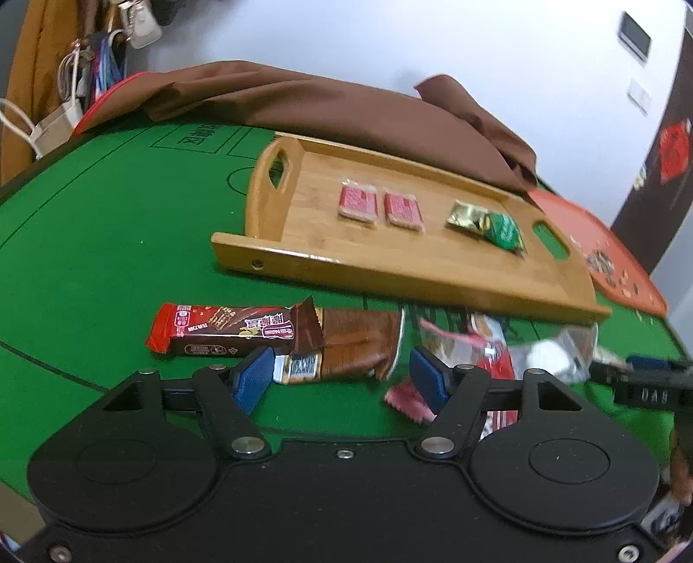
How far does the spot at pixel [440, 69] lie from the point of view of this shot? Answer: The camera is 33.9 inches from the spot at pixel [440, 69].
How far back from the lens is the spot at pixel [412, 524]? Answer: It's about 1.5 inches away.
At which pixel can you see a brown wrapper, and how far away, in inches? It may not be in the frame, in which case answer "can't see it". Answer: [355, 347], 6.4 inches
